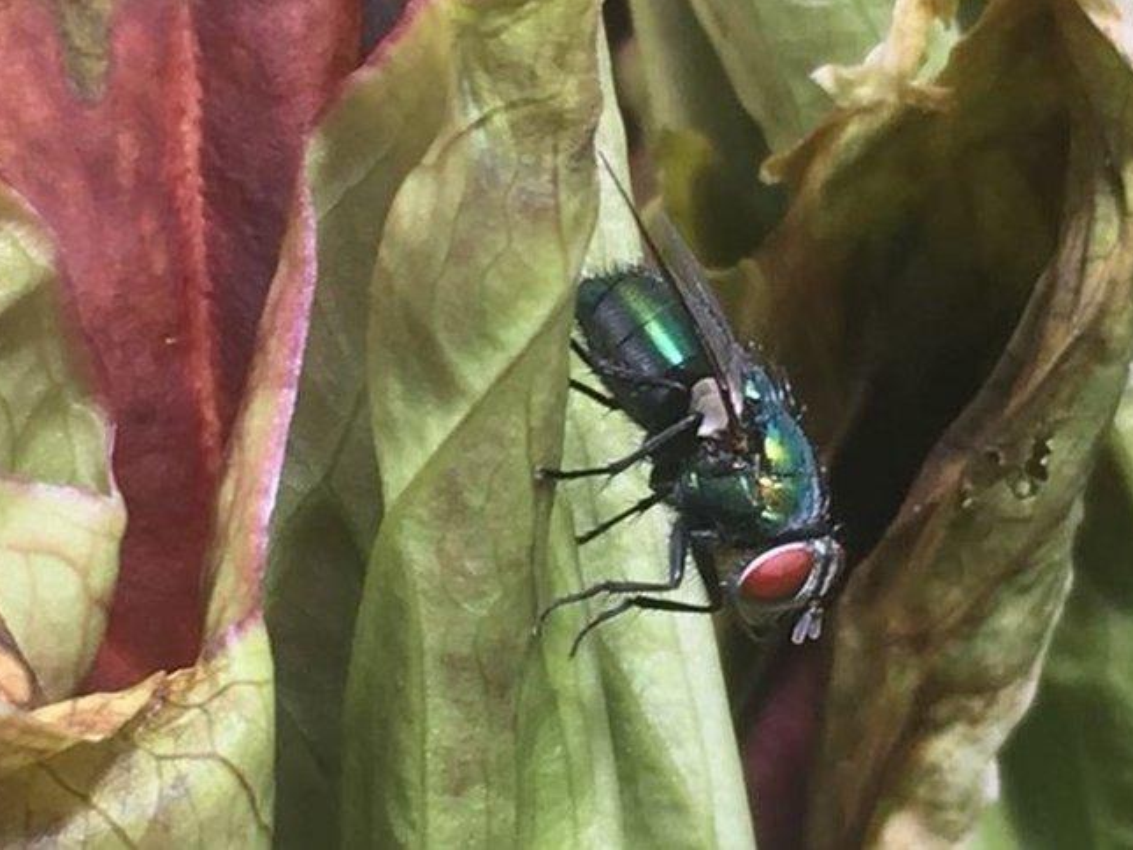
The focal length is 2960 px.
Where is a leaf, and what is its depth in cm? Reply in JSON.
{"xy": [968, 343], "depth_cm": 6.6}
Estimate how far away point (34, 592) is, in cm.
5.2
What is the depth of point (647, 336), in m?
0.07
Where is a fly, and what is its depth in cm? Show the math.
Pixel: (701, 448)
Edges: (606, 164), (796, 641)
Apparent size = sqrt((796 - 606)**2 + (641 - 164)**2) = 513 px
True size ~ 1.1 cm
Depth = focal length * true size / apparent size = 2960 * 1.1 / 513 = 6.3 cm
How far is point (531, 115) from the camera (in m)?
0.05
